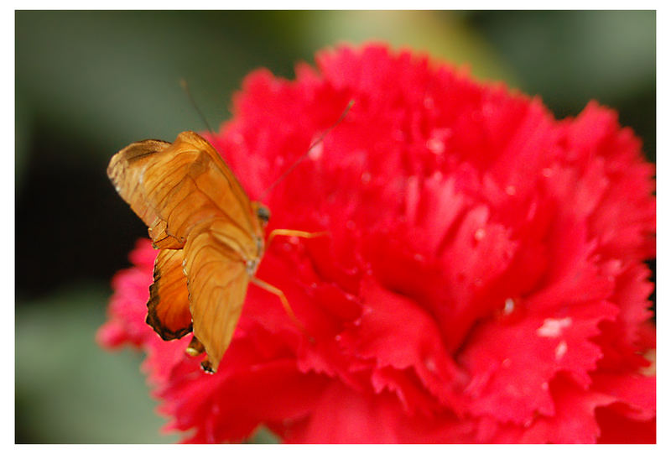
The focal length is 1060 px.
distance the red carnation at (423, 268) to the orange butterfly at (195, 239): 3.6 centimetres.
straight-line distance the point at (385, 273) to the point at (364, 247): 0.6 centimetres.
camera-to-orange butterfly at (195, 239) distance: 14.0 centimetres.
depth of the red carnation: 15.6 centimetres.
